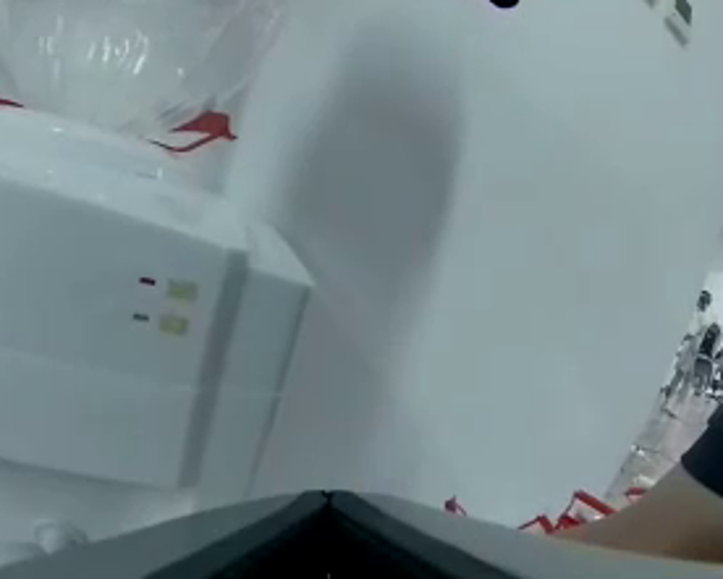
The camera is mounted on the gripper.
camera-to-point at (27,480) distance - 12.9 cm.
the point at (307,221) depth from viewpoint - 42.3 cm.
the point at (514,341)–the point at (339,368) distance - 27.7 cm.
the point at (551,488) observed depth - 73.6 cm.
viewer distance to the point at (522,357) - 59.4 cm.
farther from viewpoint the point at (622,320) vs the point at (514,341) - The point at (622,320).
